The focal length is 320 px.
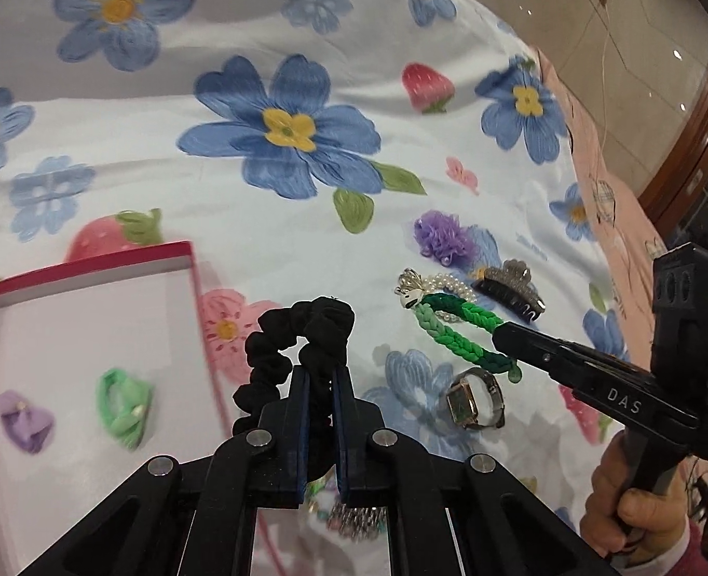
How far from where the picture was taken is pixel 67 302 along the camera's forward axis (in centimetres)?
17.8

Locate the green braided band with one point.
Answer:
[464,329]

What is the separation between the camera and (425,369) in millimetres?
257

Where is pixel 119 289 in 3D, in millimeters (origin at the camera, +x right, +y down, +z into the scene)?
(-184, 0, 203)

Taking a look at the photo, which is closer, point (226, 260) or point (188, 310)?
point (188, 310)

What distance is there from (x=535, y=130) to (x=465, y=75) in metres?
0.19

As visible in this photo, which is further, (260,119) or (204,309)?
(260,119)

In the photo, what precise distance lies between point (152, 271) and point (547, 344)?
28.7 centimetres

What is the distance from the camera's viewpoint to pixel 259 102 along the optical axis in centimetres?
37.2

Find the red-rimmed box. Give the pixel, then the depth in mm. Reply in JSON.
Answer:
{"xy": [90, 264], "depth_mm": 188}

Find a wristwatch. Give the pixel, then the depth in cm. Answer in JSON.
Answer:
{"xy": [474, 399], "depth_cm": 23.5}

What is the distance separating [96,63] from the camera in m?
0.21

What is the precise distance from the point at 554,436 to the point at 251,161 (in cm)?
43.9

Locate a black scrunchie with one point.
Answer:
(297,340)

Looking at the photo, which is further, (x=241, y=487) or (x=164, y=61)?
(x=164, y=61)

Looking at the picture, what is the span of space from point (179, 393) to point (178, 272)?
0.333 feet

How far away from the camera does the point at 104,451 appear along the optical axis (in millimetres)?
134

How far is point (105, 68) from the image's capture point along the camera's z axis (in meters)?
0.22

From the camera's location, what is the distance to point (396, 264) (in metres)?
0.32

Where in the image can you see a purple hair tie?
(24, 420)

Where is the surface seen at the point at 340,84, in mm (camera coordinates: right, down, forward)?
(-13, -317, 426)

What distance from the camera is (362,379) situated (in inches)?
9.13
